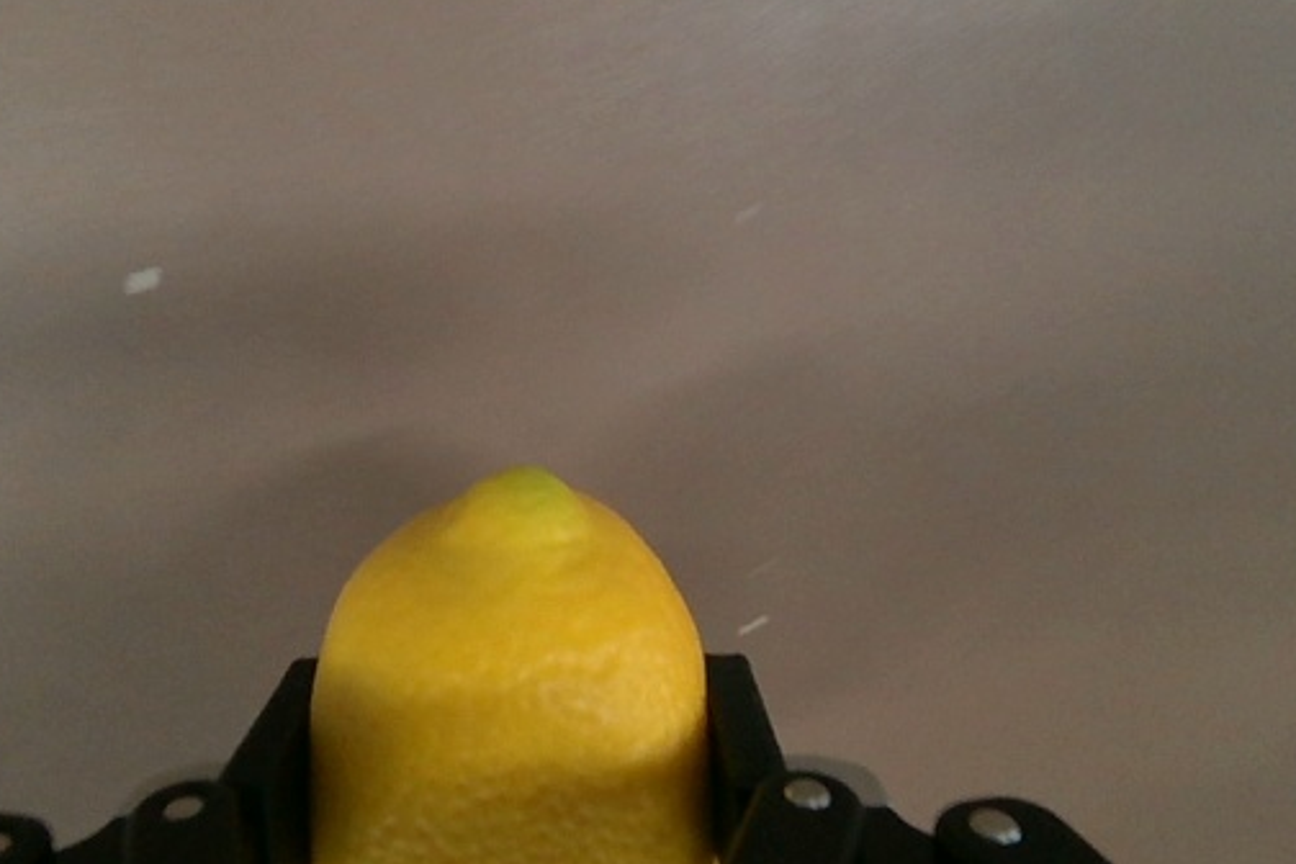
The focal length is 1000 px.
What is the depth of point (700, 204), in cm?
21.2
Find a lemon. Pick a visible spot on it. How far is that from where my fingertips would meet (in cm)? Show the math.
Where the fingertips would meet: pixel (519, 700), depth: about 16.4 cm
Lemon: pixel (507, 705), depth: about 12.3 cm
Forward = object depth - fingertip depth = 12.3 - 16.4 = -4.1 cm
Right of the fingertips: about 0.1 cm
Down from the fingertips: about -1.4 cm
Distance = sqrt(forward^2 + right^2 + down^2) = sqrt((-4.1)^2 + 0.1^2 + (-1.4)^2) = 4.3 cm
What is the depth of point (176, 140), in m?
0.20
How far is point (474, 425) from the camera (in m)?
0.22
